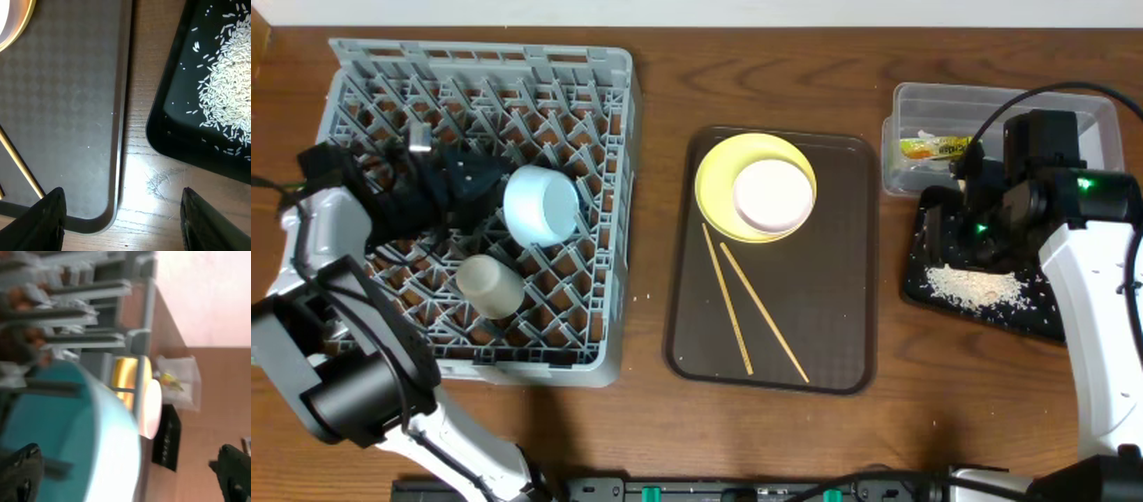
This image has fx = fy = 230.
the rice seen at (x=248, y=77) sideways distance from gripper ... 12.2 centimetres right
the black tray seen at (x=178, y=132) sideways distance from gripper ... 6.3 centimetres right
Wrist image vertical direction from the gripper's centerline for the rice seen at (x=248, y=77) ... up
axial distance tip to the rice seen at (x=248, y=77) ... 14.4 centimetres
